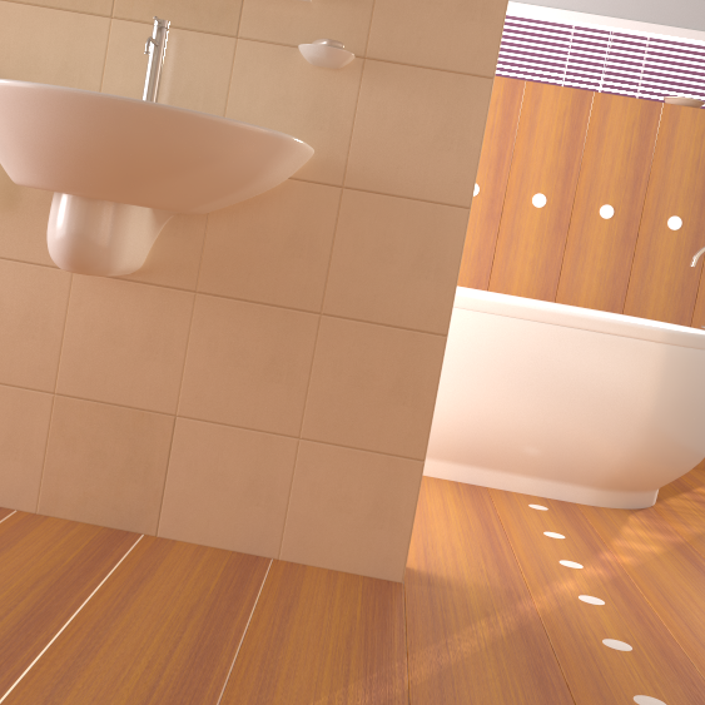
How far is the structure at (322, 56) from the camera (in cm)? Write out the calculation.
Opposite edges: (297, 48), (354, 58)
Real size ~ 11.5 cm
Apparent size = sqrt((354 - 297)**2 + (58 - 48)**2) = 58 px
Focal length ~ 1110 px
Depth = focal length * real size / apparent size = 1110 * 11.5 / 58 = 220.1 cm
